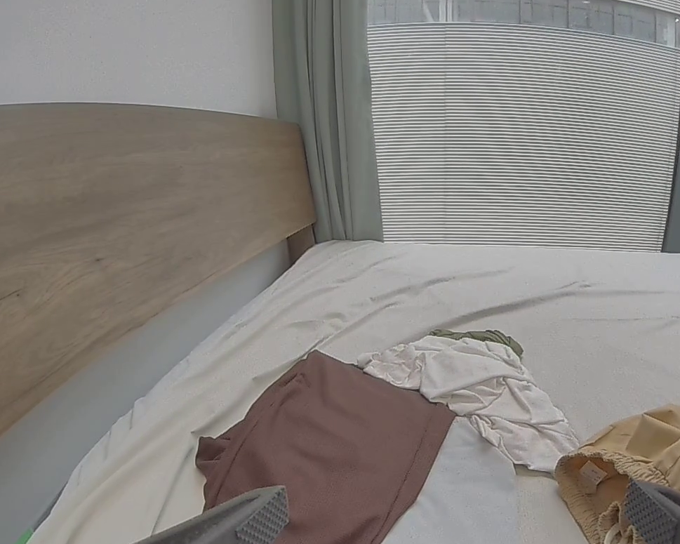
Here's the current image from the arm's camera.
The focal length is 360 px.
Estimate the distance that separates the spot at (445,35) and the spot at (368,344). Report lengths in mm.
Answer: 1262 millimeters
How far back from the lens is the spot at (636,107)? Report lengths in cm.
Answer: 109.4 centimeters
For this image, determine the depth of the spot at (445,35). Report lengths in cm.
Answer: 126.3 centimeters
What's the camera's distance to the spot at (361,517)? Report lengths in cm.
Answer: 30.9 centimeters
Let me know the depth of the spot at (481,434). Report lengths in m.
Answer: 0.390 meters
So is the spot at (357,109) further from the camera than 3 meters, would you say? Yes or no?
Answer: no
